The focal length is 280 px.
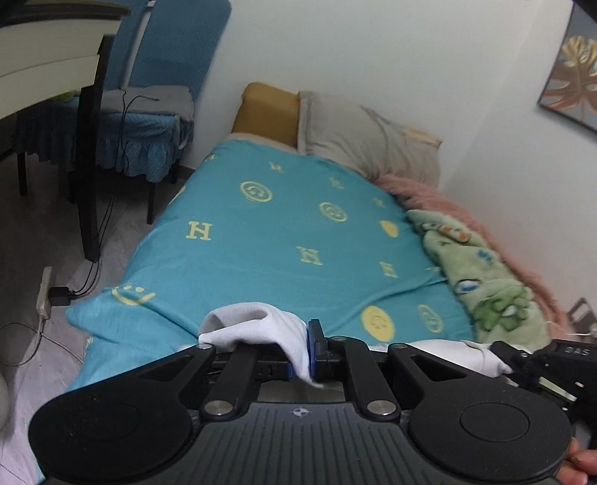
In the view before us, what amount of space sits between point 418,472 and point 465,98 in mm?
1527

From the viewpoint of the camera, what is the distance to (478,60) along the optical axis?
0.889 metres

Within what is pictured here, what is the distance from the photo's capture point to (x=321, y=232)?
59.6cm

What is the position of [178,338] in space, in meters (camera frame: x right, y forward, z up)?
(-0.145, 0.294, -0.092)

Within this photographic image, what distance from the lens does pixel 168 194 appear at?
1.122m

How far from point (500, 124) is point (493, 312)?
1.051 metres

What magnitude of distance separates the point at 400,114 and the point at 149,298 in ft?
4.114

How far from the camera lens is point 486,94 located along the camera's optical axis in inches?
39.39

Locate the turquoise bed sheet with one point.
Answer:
(283,231)

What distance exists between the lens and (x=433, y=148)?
43.83 inches

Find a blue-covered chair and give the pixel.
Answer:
(149, 123)

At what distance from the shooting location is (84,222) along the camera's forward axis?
2.077ft

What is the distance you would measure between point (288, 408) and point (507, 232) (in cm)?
121.5

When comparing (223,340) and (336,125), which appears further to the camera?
(336,125)

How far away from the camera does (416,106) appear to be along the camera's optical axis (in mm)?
1081

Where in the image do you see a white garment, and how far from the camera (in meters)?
(258,328), 0.099 meters

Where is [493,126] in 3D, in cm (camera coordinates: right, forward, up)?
(97.1, 104.3, 67.7)

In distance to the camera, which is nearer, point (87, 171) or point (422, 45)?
point (87, 171)

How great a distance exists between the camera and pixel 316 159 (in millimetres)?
895

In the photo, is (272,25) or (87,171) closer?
(87,171)
